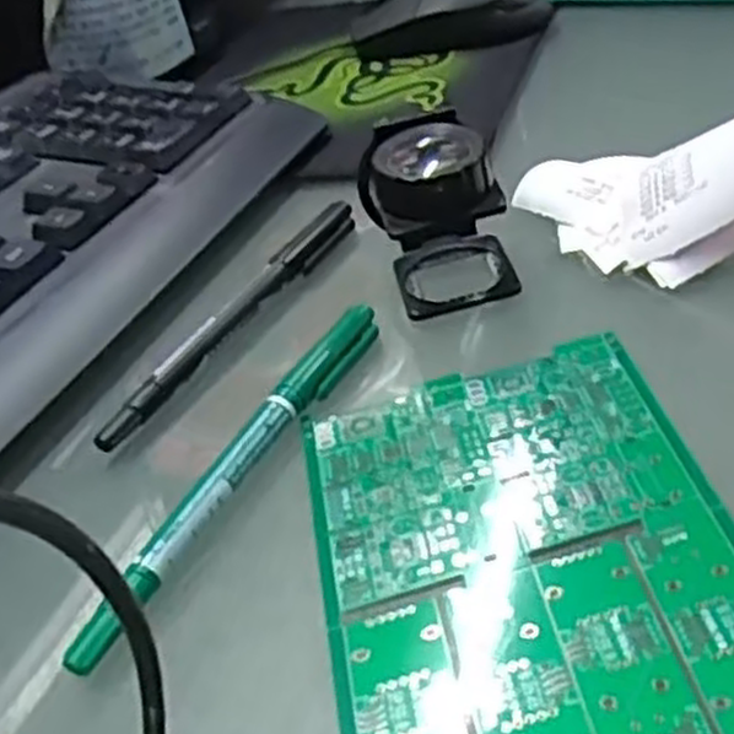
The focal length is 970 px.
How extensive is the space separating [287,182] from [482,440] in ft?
0.672

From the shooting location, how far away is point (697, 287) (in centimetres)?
31.2

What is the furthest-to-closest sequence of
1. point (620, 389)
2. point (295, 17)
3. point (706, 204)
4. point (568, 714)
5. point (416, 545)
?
1. point (295, 17)
2. point (706, 204)
3. point (620, 389)
4. point (416, 545)
5. point (568, 714)

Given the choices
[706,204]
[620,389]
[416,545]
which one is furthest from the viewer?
[706,204]

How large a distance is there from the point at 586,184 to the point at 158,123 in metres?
0.196

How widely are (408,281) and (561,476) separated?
4.79 inches

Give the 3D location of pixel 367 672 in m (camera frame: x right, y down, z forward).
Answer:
(0.001, 0.068, 0.225)

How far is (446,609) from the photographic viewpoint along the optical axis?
0.763 feet

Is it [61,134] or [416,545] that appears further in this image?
[61,134]

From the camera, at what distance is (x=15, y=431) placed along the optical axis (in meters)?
0.331

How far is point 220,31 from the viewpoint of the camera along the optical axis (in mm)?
617

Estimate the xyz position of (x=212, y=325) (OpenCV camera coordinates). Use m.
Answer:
(-0.051, -0.015, 0.343)

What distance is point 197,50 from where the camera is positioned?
578 millimetres

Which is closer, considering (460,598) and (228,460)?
(460,598)

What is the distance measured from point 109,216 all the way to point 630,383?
8.62 inches

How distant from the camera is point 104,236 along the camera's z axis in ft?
1.274

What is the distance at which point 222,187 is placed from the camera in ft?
1.372

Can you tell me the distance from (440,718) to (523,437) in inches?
3.41

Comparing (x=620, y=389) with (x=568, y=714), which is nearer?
(x=568, y=714)

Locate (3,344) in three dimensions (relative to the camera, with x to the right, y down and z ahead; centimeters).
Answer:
(-11.7, -0.9, 34.3)

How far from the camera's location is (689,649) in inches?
8.11

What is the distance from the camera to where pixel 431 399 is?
0.295 metres

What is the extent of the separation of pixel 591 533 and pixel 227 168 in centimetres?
25.3
